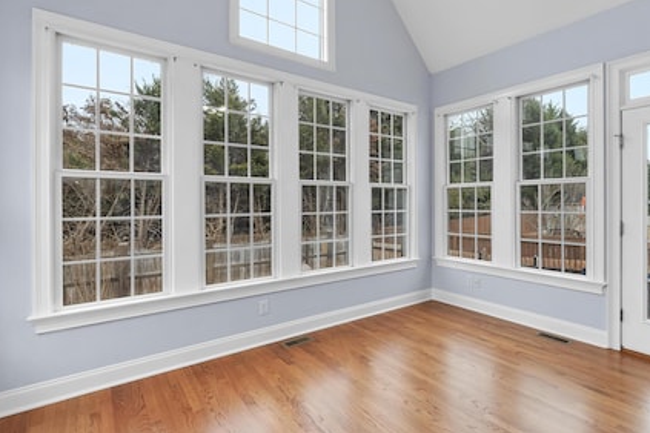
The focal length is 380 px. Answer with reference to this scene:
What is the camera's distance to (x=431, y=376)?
111 inches

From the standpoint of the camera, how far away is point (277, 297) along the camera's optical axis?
3.58 metres

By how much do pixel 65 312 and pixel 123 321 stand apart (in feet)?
1.20

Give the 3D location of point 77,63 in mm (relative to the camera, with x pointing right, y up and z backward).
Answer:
(-1692, 1057, -2648)

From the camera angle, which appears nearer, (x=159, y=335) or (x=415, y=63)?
(x=159, y=335)

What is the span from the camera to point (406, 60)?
15.0 feet

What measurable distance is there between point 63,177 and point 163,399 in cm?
162

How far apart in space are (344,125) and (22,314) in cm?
311

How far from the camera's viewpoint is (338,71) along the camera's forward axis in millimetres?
3942

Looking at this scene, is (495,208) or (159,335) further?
(495,208)

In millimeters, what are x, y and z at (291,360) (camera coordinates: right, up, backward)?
(-265, -1160, -3161)

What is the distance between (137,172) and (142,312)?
102cm

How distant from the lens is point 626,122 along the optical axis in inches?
123

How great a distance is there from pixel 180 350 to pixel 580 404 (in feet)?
9.24

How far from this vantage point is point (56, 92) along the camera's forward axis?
101 inches

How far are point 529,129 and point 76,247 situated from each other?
4175 mm

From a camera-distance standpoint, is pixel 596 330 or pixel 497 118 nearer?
pixel 596 330

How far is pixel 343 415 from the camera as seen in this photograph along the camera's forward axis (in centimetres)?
236

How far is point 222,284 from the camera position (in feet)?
10.8

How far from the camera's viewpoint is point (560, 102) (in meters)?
3.61

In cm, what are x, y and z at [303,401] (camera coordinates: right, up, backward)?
(-13, -119, -252)

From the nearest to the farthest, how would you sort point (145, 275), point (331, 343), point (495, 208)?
point (145, 275)
point (331, 343)
point (495, 208)

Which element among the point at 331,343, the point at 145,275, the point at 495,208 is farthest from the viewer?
the point at 495,208
